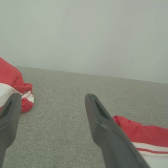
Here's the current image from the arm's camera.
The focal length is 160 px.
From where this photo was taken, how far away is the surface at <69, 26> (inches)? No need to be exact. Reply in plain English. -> In this image, the depth of the surface at <69, 26> is roughly 23 inches.
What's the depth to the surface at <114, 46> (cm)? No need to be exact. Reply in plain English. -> The surface at <114, 46> lies at roughly 63 centimetres from the camera.
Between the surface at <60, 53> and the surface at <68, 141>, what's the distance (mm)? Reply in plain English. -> The straight-line distance between the surface at <60, 53> and the surface at <68, 141> is 440 millimetres.
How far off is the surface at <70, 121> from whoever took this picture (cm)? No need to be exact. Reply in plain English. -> The estimated depth of the surface at <70, 121> from the camera is 26 centimetres.
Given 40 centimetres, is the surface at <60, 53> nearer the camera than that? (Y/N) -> N
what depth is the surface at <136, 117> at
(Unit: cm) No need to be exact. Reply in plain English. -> Relative to the camera, the surface at <136, 117> sits at a depth of 31 centimetres.
